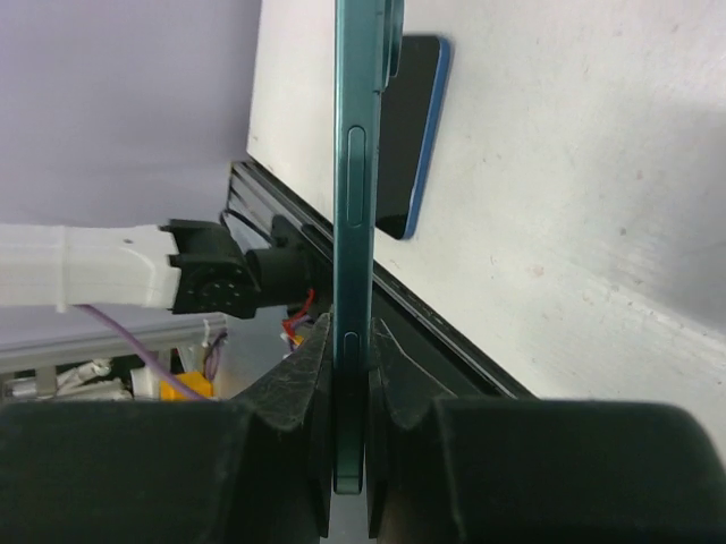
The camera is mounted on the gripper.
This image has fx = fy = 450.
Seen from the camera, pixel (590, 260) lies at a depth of 22.4 centimeters.
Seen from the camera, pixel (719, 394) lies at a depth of 18.2 centimeters.
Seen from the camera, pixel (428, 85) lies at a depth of 30.7 centimeters.
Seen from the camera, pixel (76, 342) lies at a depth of 65.9 centimeters.
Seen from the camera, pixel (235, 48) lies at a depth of 62.4 centimeters.
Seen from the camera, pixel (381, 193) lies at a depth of 36.1 centimeters.
